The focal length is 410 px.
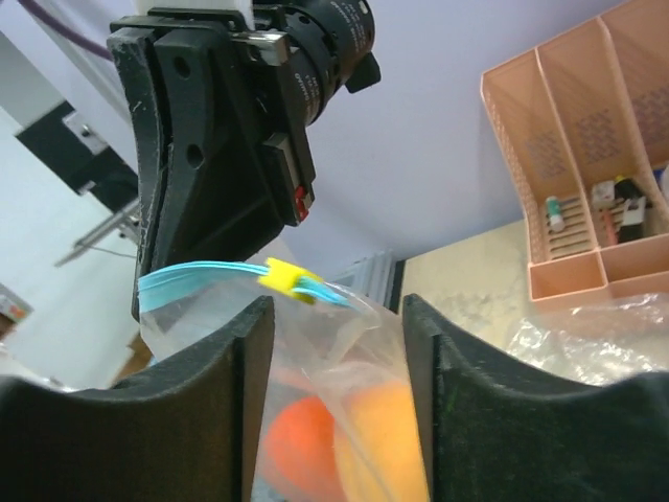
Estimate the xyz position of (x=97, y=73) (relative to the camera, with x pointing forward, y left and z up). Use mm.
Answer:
(904, 544, 408)

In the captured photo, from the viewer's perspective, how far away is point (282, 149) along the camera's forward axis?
0.184 meters

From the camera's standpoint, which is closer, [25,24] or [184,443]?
[184,443]

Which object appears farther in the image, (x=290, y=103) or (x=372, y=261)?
(x=372, y=261)

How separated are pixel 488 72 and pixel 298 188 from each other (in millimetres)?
551

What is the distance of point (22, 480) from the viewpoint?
0.116ft

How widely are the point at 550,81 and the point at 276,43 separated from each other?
1.974 ft

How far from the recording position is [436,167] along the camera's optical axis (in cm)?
77.1

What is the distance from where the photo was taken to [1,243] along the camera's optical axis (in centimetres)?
262.5

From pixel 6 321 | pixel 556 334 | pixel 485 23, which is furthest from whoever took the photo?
pixel 6 321

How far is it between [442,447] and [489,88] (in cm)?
66.6

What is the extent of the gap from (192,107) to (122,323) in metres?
3.334

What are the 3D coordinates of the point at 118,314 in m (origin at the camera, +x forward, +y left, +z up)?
(3.036, 1.662, -0.430)

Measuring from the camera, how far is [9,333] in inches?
100.51

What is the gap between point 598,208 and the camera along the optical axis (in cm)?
65.7

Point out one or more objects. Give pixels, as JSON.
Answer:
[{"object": "zip-top bag", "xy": [324, 335]}]

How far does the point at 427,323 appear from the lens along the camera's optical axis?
11.0 centimetres

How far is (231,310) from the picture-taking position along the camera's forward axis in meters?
0.179
